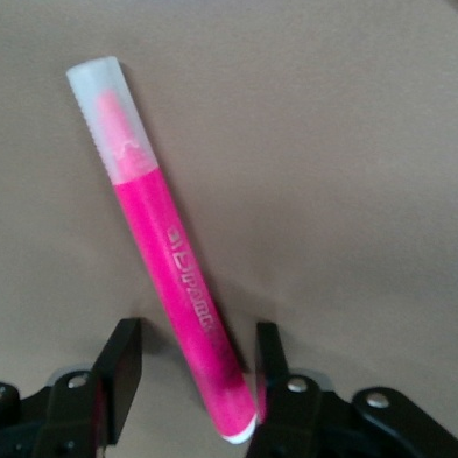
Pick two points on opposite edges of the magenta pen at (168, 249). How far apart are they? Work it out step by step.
Real size: about 1.4 cm
Endpoints: (143, 260), (187, 242)
Apparent size = sqrt((187 - 143)^2 + (260 - 242)^2) = 48 px
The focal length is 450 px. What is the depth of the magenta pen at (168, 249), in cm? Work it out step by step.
Distance from the camera = focal length * real size / apparent size = 450 * 1.4 / 48 = 13.1 cm
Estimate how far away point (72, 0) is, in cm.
13.2
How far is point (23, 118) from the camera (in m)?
0.141
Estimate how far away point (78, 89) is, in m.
0.130
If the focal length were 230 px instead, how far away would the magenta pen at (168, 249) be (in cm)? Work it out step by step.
Distance from the camera = focal length * real size / apparent size = 230 * 1.4 / 48 = 6.7 cm
